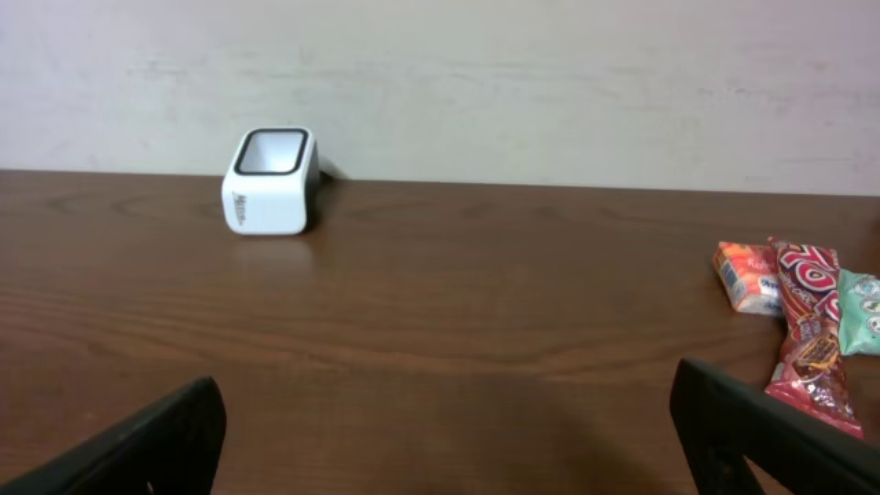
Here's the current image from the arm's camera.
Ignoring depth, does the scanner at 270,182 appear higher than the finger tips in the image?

Yes

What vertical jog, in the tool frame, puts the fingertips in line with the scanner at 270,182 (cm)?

Down by 5.8 cm

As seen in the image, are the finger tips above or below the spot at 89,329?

Below

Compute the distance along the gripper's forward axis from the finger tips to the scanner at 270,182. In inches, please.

14.4 in

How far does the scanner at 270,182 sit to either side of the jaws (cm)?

Left by 17.1 cm

